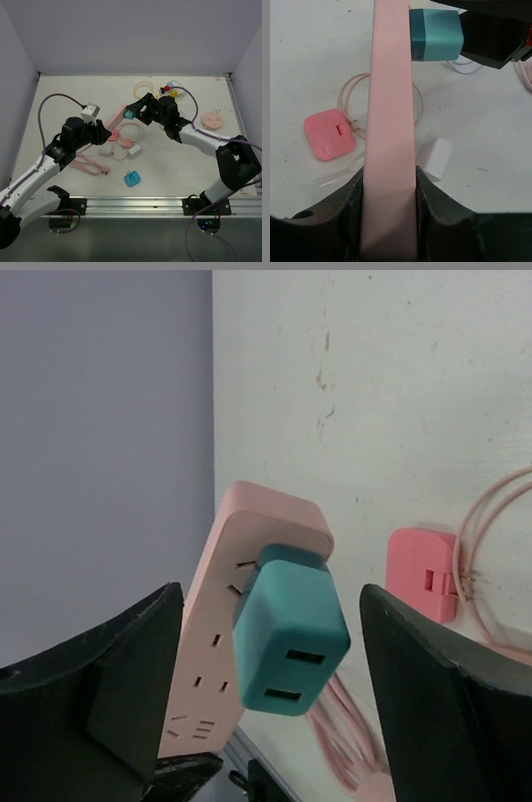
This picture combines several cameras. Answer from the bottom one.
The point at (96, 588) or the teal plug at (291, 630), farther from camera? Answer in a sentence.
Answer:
Comparing the teal plug at (291, 630) and the point at (96, 588), the more distant object is the point at (96, 588).
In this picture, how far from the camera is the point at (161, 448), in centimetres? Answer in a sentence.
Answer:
In this image, the depth of the point at (161, 448) is roughly 69.4 centimetres.
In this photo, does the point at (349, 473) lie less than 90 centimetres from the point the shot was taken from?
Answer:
yes
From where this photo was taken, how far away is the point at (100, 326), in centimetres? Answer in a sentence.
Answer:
The point at (100, 326) is at a depth of 63.7 centimetres.
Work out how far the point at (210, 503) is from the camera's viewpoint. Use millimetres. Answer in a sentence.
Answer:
The distance between the lens and the point at (210, 503) is 738 millimetres.
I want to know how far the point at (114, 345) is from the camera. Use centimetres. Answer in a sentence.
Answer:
Relative to the camera, the point at (114, 345) sits at a depth of 64.8 centimetres.
